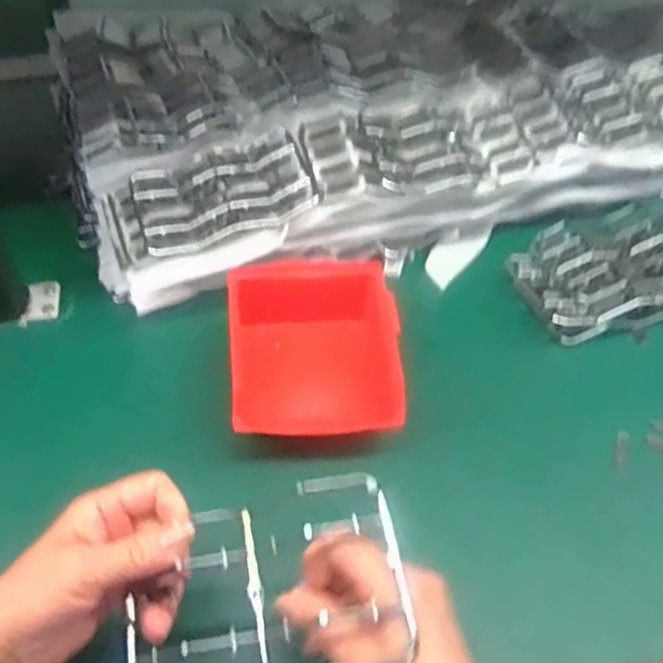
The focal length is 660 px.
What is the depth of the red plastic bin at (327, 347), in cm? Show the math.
Endpoints: (228, 347), (400, 347)
Actual size: about 13.6 cm
Size in pixels = 400 - 228 = 172 px
Depth = focal length * actual size / size in pixels = 660 * 13.6 / 172 = 52.2 cm
